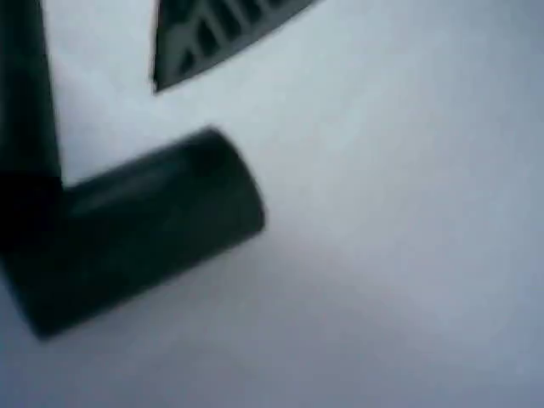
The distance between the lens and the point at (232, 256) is 166 millimetres.
